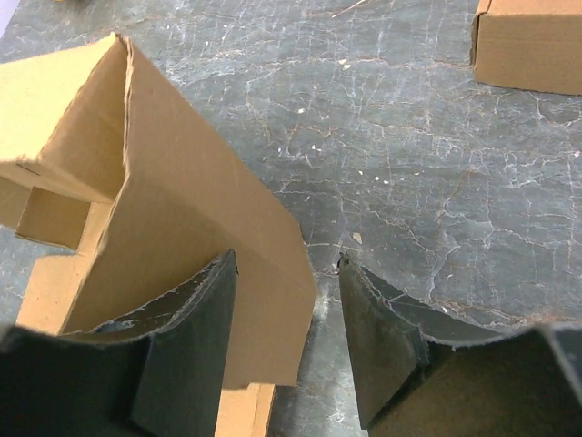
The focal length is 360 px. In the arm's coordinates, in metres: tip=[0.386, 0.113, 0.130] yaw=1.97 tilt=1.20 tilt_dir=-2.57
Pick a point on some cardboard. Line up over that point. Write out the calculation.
Cardboard: pixel (526, 47)
Where the gripper would land: (353, 285)
Error right in the image ≈ 0.120 m
Error up in the image ≈ 0.126 m
Image right, in the arm's axes = (cos(yaw), sin(yaw)) = (cos(1.97), sin(1.97)) = (-0.389, 0.921)
Image up, in the arm's axes = (-sin(yaw), cos(yaw)) = (-0.921, -0.389)
Move = error right × image right + error up × image up = 0.120 × (-0.389, 0.921) + 0.126 × (-0.921, -0.389) = (-0.163, 0.062) m
Target = tip + move = (0.386, 0.113) + (-0.163, 0.062) = (0.223, 0.175) m
Length of the move = √((-0.163)² + 0.062²) = 0.174 m
Already lined up (within 0.02 m)? 0.174 ≥ 0.02, so no
